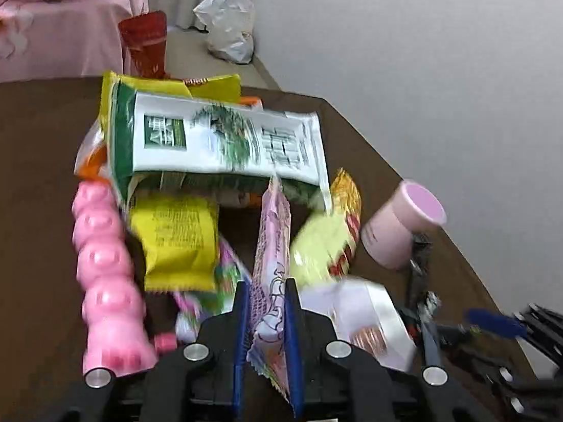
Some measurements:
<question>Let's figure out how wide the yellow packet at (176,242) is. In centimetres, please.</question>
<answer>about 4.6 cm</answer>
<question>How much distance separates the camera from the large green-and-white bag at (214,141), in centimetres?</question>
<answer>about 19.6 cm</answer>
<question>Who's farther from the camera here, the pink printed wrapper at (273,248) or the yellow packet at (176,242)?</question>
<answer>the yellow packet</answer>
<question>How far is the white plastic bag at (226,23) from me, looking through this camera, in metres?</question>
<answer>about 1.493 m</answer>
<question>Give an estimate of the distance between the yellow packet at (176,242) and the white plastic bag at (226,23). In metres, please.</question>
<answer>about 1.711 m</answer>
